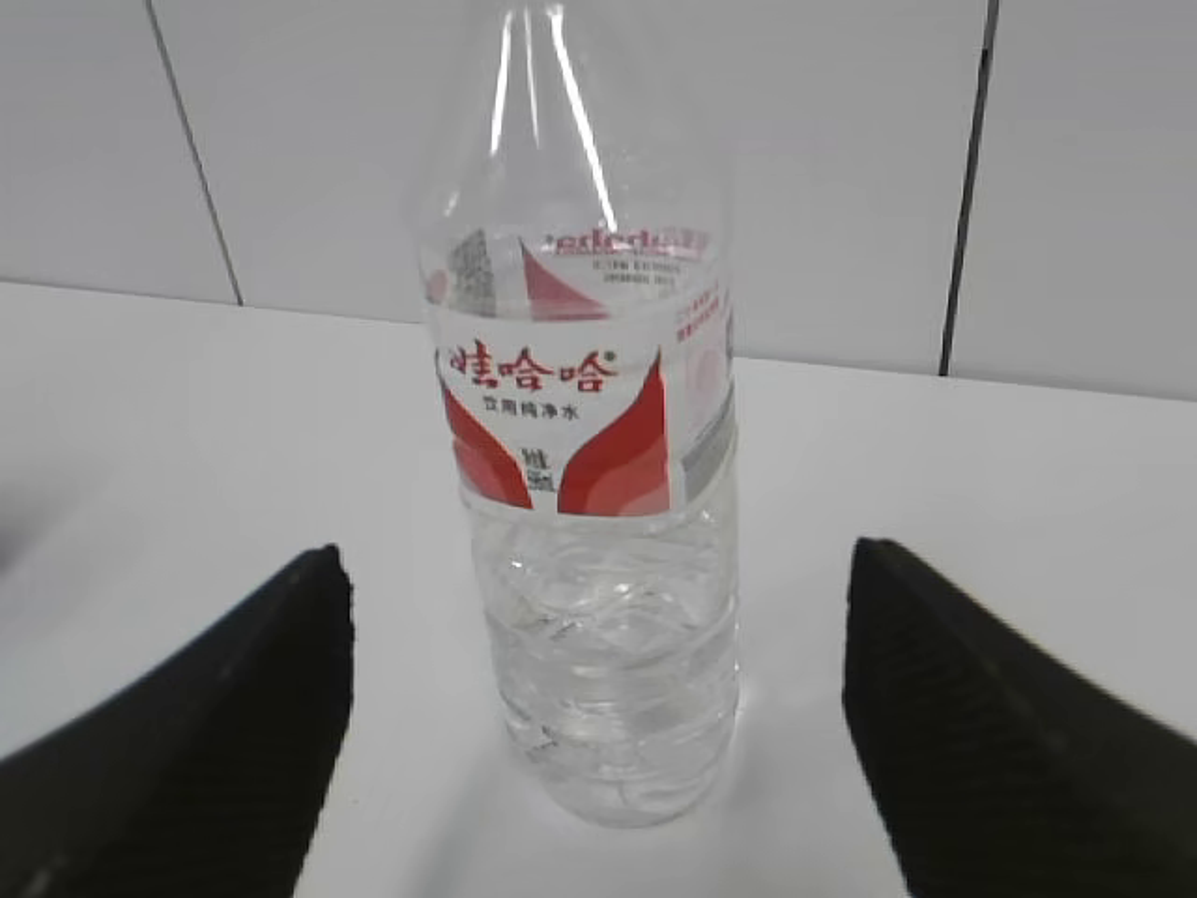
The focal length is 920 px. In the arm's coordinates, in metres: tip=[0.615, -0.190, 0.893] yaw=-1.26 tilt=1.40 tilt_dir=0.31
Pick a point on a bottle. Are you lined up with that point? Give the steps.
Bottle: at (590, 560)
Where the gripper would land if lowered vertically: below the image
Offset right in the image ≈ -0.001 m
Offset up in the image ≈ 0.057 m
Image right, in the arm's axes = (cos(yaw), sin(yaw)) = (cos(-1.26), sin(-1.26)) = (0.306, -0.952)
Image up, in the arm's axes = (-sin(yaw), cos(yaw)) = (0.952, 0.306)
Move = offset right × image right + offset up × image up = -0.001 × (0.306, -0.952) + 0.057 × (0.952, 0.306) = (0.054, 0.018) m
Target = tip + move = (0.615, -0.190) + (0.054, 0.018) = (0.669, -0.172) m
Length of the move = √(0.054² + 0.018²) = 0.057 m
Lined up (within 0.02 m)? 0.057 ≥ 0.02, so no
